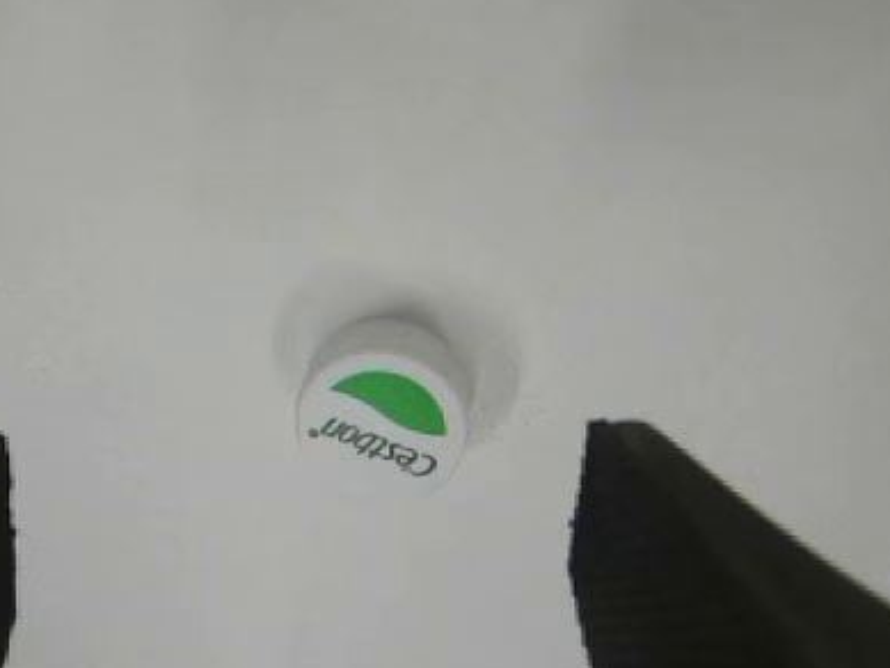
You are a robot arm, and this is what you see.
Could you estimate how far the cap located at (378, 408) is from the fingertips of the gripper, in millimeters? 68 mm
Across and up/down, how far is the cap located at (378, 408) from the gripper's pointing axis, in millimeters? right 15 mm; down 25 mm
